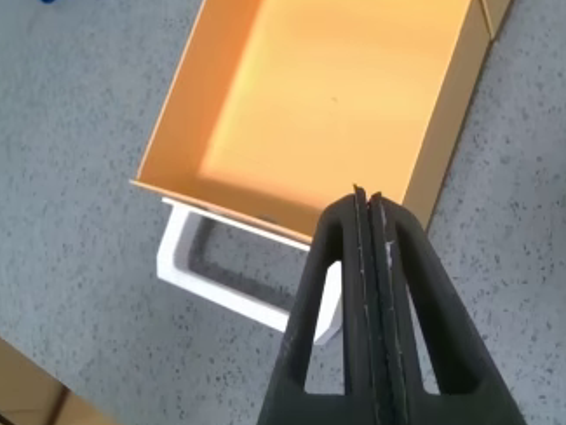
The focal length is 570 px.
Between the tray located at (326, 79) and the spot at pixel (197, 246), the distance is 159 mm.
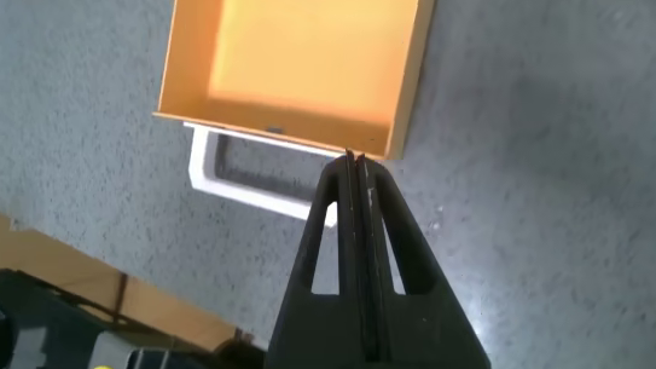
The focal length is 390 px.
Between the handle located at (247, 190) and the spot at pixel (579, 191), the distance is 245 mm.
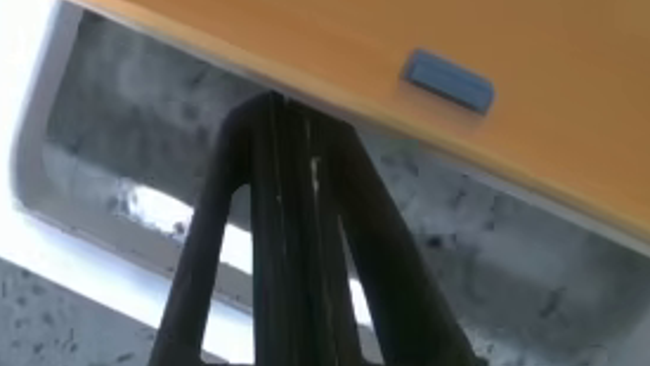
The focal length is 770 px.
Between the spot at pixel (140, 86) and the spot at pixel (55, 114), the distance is 21 mm.
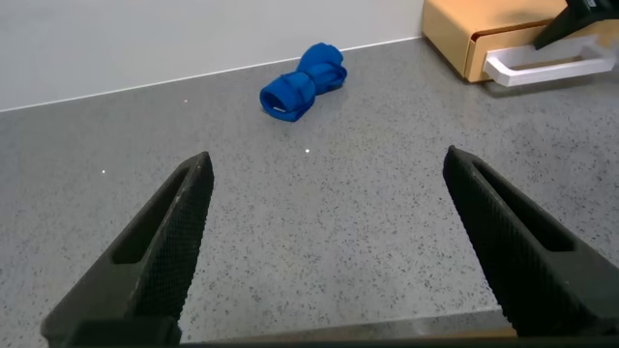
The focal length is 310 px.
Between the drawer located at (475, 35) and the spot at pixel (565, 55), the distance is 143 mm.
